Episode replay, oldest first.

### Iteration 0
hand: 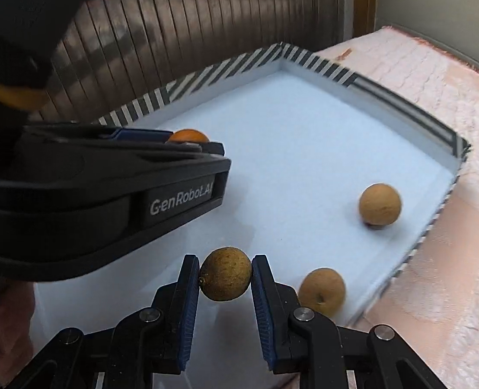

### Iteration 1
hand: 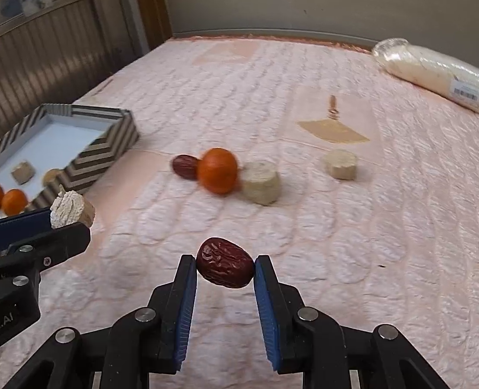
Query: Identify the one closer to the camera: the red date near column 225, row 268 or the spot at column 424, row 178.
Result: red date near column 225, row 268
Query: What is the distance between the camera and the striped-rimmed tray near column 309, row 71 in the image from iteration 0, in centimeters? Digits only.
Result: 25.4
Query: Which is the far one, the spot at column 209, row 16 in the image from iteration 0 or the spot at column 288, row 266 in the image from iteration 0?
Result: spot at column 209, row 16 in the image from iteration 0
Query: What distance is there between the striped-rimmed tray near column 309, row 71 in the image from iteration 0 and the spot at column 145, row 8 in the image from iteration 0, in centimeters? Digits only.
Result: 22.7
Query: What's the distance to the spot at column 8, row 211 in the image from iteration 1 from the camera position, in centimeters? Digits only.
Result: 18.8
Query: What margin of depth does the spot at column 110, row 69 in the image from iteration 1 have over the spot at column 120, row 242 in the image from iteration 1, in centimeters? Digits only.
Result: 41.8
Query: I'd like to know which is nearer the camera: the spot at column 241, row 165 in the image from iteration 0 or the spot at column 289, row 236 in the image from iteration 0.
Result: spot at column 289, row 236 in the image from iteration 0
